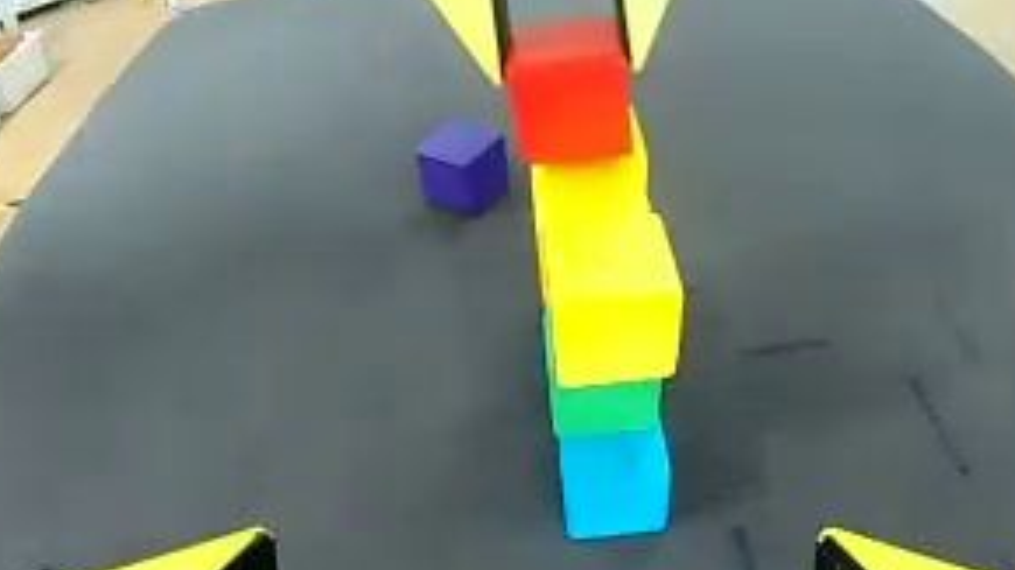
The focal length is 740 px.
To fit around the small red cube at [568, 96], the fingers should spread 3.1 cm.
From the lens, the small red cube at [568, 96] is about 18.6 cm away.
